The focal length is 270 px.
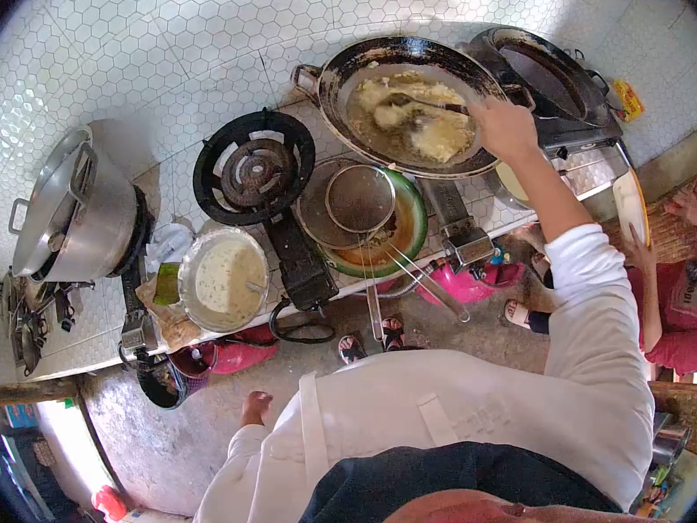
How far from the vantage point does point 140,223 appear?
23.24 inches

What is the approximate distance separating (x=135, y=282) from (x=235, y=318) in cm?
34.0

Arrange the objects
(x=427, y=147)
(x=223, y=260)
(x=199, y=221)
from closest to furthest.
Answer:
(x=427, y=147), (x=223, y=260), (x=199, y=221)

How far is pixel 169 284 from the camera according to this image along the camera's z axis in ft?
2.03

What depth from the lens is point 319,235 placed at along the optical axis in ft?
2.06

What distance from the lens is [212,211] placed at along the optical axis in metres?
0.59

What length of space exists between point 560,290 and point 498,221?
448 millimetres

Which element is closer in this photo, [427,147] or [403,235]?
[427,147]

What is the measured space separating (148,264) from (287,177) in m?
0.50

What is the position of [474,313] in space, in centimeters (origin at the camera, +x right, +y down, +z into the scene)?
(65.6, 27.6, 129.2)

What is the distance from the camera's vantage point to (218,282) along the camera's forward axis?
602 mm

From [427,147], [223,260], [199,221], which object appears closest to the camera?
[427,147]

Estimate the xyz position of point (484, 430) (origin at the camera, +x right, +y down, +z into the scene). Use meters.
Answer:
(0.115, 0.144, 0.177)

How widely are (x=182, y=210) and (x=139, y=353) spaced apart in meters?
0.44

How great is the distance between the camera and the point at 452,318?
1.32m

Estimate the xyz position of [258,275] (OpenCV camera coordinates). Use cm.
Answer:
(-21.1, 3.3, 61.0)

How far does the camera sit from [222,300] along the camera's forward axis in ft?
1.96

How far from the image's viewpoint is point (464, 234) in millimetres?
586

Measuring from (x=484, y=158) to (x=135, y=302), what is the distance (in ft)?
3.19

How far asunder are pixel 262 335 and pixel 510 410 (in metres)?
0.92

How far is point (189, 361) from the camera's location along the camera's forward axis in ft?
2.78

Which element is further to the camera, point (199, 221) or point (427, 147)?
point (199, 221)
